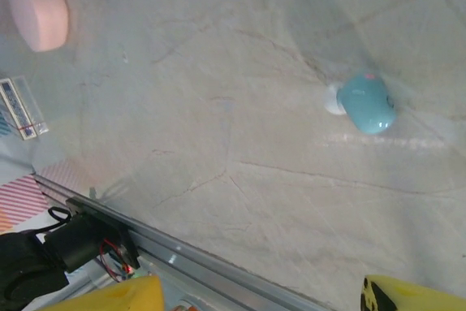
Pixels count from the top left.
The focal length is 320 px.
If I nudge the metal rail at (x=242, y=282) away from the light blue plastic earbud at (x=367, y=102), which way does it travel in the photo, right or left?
left

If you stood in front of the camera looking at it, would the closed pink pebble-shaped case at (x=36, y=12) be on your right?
yes

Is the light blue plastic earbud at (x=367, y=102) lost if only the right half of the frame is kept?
no

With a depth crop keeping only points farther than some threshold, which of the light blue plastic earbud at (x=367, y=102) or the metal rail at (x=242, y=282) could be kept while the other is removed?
the metal rail

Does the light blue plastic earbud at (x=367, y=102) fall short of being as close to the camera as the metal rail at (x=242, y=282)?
no

